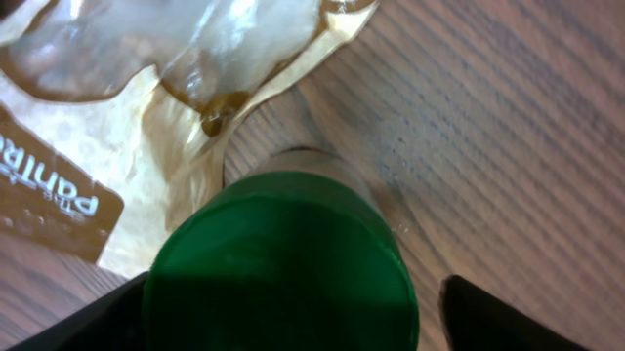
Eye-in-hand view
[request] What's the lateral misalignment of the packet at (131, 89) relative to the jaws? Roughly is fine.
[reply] left: 6 cm
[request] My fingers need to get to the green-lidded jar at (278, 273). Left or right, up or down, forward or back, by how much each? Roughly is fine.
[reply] left: 1 cm, up: 2 cm, back: 2 cm
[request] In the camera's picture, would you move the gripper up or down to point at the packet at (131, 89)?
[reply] up
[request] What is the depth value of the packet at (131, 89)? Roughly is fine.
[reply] 11 cm
